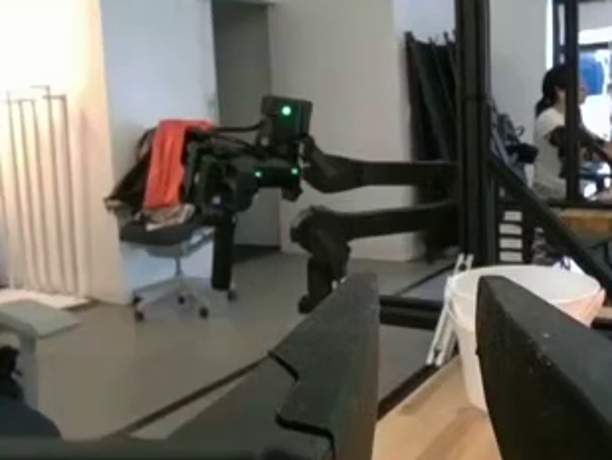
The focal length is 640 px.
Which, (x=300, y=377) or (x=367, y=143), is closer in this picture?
(x=300, y=377)

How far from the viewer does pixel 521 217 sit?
82.8cm

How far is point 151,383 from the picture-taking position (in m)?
3.105

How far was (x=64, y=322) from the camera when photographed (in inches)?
58.02

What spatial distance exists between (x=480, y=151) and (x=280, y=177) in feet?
0.982

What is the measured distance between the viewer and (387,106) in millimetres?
4812

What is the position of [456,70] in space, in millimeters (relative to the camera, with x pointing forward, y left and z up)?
(778, -186, 198)

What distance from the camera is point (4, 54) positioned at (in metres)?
4.282

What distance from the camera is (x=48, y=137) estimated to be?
4.355 meters

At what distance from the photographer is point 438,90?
491.4 cm

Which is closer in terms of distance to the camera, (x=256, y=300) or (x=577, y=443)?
(x=577, y=443)

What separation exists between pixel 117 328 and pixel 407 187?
11.184 ft

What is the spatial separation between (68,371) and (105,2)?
2255 millimetres

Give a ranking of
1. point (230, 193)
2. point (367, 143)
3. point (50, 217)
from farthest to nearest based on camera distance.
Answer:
point (367, 143) > point (50, 217) > point (230, 193)

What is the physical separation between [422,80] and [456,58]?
4261 mm

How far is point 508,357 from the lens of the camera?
89mm

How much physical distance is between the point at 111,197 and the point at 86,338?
35.91 inches

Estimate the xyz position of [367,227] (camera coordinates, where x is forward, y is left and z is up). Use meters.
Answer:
(0.947, -0.092, 0.005)

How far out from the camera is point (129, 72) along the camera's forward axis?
14.045ft

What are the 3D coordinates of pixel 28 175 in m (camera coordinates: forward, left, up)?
(4.467, 1.805, 0.366)

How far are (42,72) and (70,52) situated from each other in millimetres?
240

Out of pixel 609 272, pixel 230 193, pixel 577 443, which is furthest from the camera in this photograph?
pixel 230 193

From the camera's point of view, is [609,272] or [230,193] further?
[230,193]
